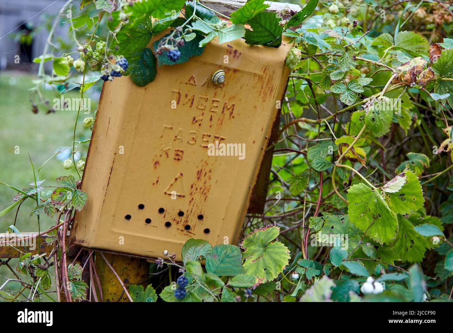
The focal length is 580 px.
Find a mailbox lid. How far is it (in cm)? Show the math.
Location: (178, 151)
Edge pixels: (95, 247), (283, 44)
Apparent span = √((283 − 95)² + (247 − 44)²) = 277 px
Physical span ≈ 41.5 cm
Distance from the camera = focal length × physical span ÷ apparent span = 580 × 41.5 ÷ 277 = 86.9 cm
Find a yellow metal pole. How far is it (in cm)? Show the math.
Location: (123, 272)
Edge pixels: (100, 281), (149, 265)
Apparent span = √((149 − 100)² + (281 − 265)²) = 52 px
Physical span ≈ 8.3 cm
Distance from the camera = focal length × physical span ÷ apparent span = 580 × 8.3 ÷ 52 = 92.6 cm
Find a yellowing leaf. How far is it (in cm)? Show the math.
Location: (264, 254)
Edge pixels: (263, 230), (266, 281)
Apparent span = √((266 − 263)² + (281 − 230)²) = 51 px
Physical span ≈ 7.9 cm
Distance from the camera = focal length × physical span ÷ apparent span = 580 × 7.9 ÷ 51 = 89.8 cm
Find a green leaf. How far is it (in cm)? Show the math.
Location: (371, 213)
Edge pixels: (350, 186), (392, 239)
Apparent span = √((392 − 350)² + (239 − 186)²) = 68 px
Physical span ≈ 10.0 cm
Distance from the camera = focal length × physical span ÷ apparent span = 580 × 10.0 ÷ 68 = 85.3 cm
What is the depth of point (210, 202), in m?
0.897
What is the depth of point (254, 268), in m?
0.881
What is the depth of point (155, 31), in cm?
82.4
